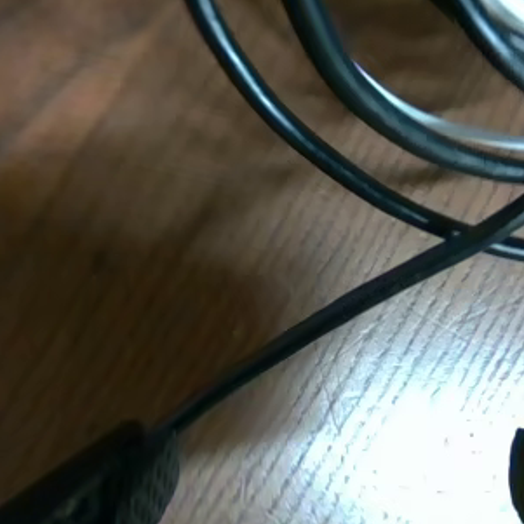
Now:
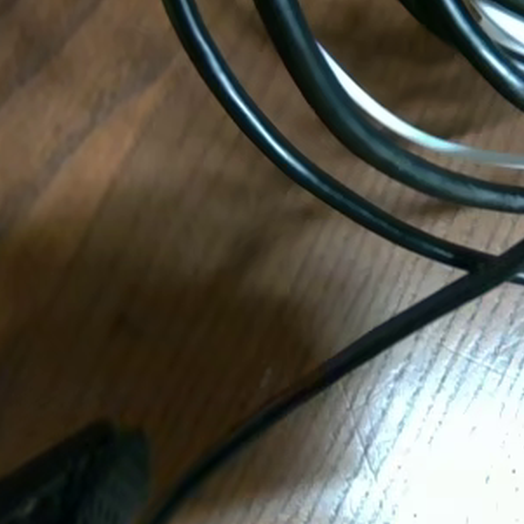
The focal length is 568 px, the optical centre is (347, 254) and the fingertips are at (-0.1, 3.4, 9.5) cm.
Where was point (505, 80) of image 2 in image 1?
[498, 52]
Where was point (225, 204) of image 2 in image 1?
[207, 155]
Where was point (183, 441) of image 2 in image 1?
[153, 384]
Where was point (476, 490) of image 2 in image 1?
[435, 452]
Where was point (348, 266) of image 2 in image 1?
[325, 226]
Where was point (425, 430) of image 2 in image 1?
[390, 390]
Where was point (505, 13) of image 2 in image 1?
out of view
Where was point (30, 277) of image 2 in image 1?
[9, 209]
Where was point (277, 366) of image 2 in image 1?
[251, 318]
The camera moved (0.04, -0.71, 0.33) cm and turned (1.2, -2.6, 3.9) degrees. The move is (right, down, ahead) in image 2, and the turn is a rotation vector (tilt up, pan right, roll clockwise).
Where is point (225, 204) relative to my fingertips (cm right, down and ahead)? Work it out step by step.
Match in image 1: (207, 155)
Lens distortion: small
Without the rotation = (207, 155) rotated by (-1.2, 2.6, -3.9) degrees = (229, 177)
Parallax in y = 177 − 204 = -27 px
Pixels from centre = 177 − 254 = -77 px
Depth = (focal length × move down − pixels from centre × move ahead) ÷ parallax = (568 × (-0.71) − (-77) × 0.33) ÷ (-27) = (-403.28 − (-25.41)) ÷ (-27) = -377.87 ÷ (-27) = 14.0 cm
Right of the camera = (x − centre x) × depth ÷ focal length = (225 − 347) × 14.0 ÷ 568 = -3.0 cm
Down from the camera = (y − centre y) × depth ÷ focal length = (204 − 254) × 14.0 ÷ 568 = -1.2 cm
From the fingertips = (right, down, depth) − fingertips = (-3.0, -1.2, 14.0) − (-0.1, 3.4, 9.5) = (-2.9, -4.6, 4.5) cm
Is that point where the fingertips would close? no
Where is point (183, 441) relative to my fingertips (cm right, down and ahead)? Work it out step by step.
Match in image 1: (153, 384)
Lens distortion: small
Without the rotation = (153, 384) rotated by (-1.2, 2.6, -3.9) degrees = (190, 407)
Parallax in y = 407 − 441 = -34 px
Pixels from centre = 407 − 254 = 153 px
Depth = (focal length × move down − pixels from centre × move ahead) ÷ parallax = (568 × (-0.71) − 153 × 0.33) ÷ (-34) = (-403.28 − 50.49) ÷ (-34) = -453.77 ÷ (-34) = 13.3 cm
Right of the camera = (x − centre x) × depth ÷ focal length = (183 − 347) × 13.3 ÷ 568 = -3.8 cm
Down from the camera = (y − centre y) × depth ÷ focal length = (441 − 254) × 13.3 ÷ 568 = 4.4 cm
From the fingertips = (right, down, depth) − fingertips = (-3.8, 4.4, 13.3) − (-0.1, 3.4, 9.5) = (-3.7, 1.0, 3.8) cm
Is that point where the fingertips would close? no
